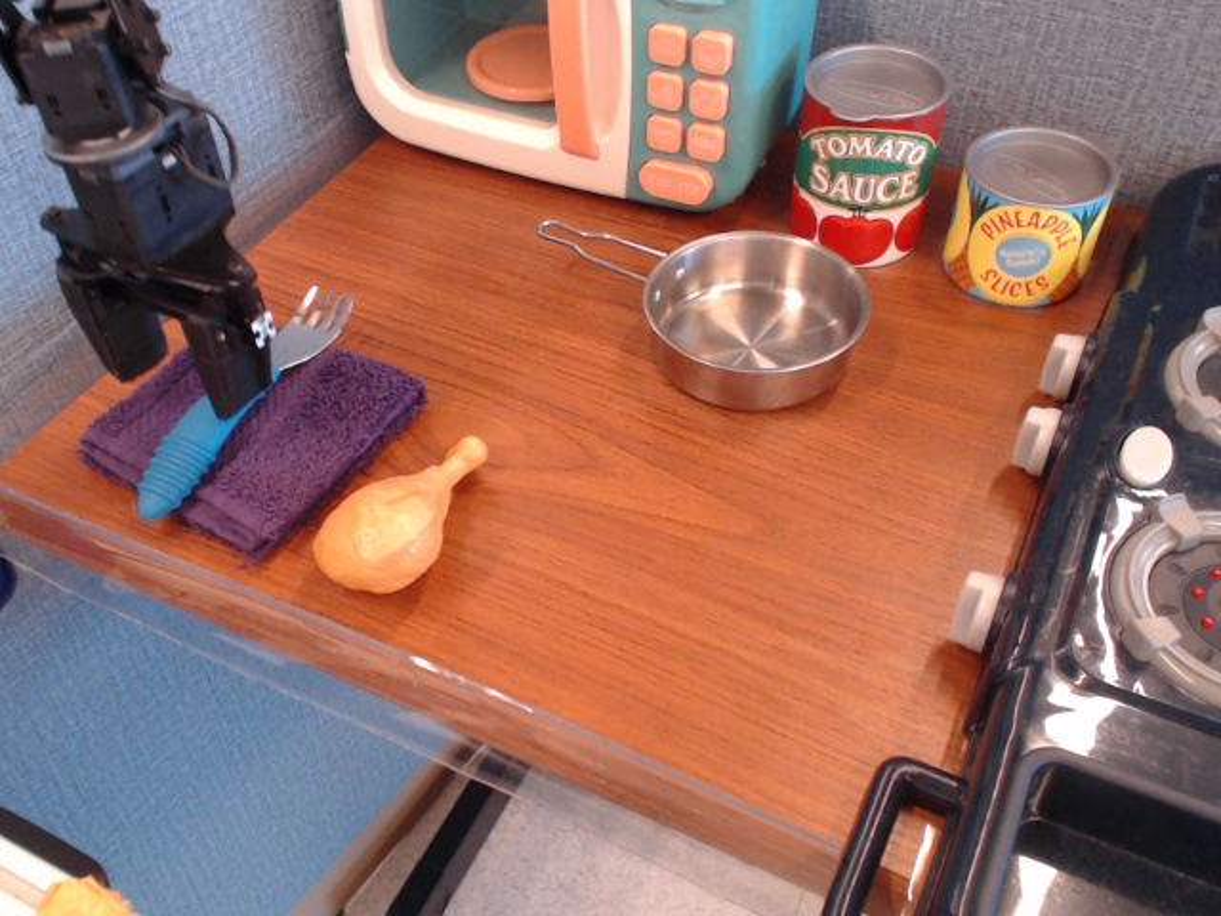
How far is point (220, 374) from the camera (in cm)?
42.7
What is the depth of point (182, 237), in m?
0.42
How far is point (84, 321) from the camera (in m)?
0.45
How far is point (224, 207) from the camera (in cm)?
43.5
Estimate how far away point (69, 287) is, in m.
0.44
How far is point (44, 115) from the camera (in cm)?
37.8
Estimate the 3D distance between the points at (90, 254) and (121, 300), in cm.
2.0
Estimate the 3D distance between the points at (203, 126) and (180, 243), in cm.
4.2
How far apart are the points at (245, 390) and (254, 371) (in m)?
0.008
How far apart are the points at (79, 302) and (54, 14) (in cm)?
10.9
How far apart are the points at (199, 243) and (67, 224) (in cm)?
5.8
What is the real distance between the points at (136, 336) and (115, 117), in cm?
11.2
